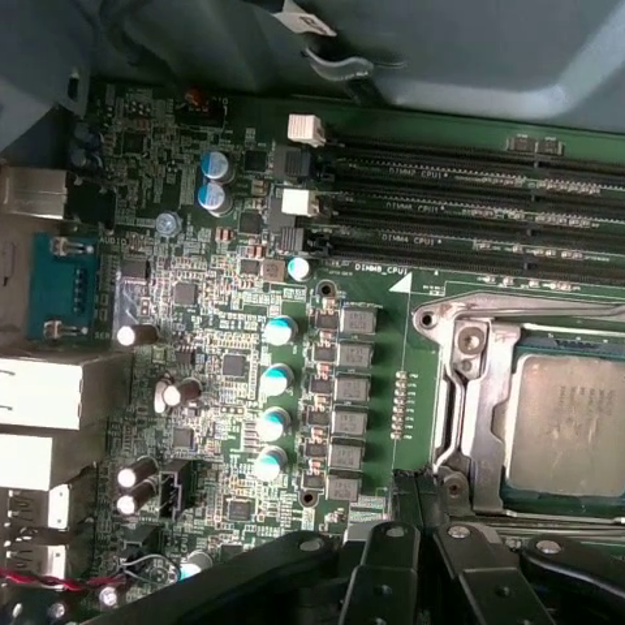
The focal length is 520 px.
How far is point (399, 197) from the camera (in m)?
0.159
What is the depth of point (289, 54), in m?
0.135
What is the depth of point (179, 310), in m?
0.161
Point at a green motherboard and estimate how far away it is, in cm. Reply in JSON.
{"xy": [224, 314], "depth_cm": 16.2}
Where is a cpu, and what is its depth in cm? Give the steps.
Location: (574, 422)
Opposite edges: (565, 494), (578, 356)
Span in the image = √((578 − 565)² + (494 − 356)²) = 139 px
True span ≈ 4.3 cm
Depth = focal length × true span ÷ span in the image = 520 × 4.3 ÷ 139 = 16.1 cm
